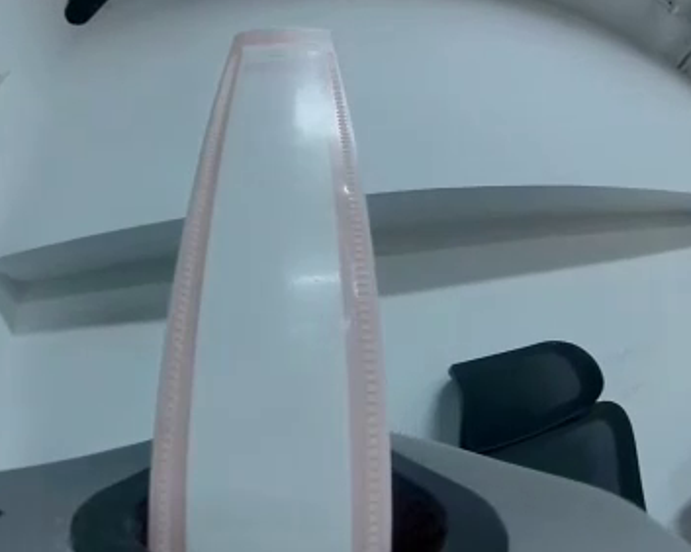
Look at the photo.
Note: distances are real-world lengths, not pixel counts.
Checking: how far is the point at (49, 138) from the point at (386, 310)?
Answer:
1.049 meters
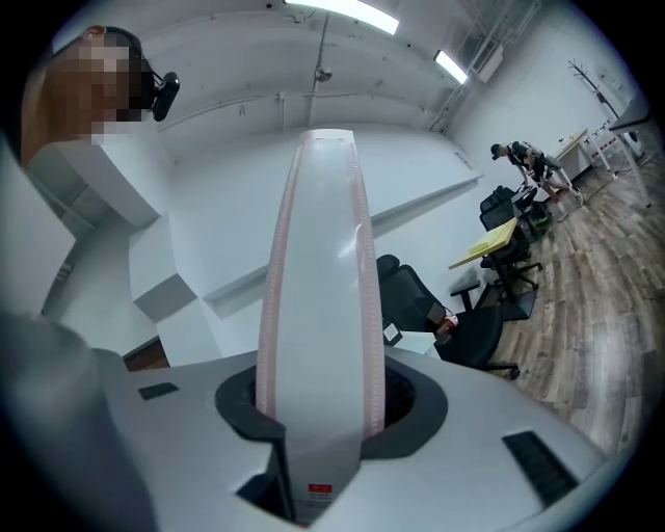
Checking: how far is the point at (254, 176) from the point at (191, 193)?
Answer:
0.585 meters
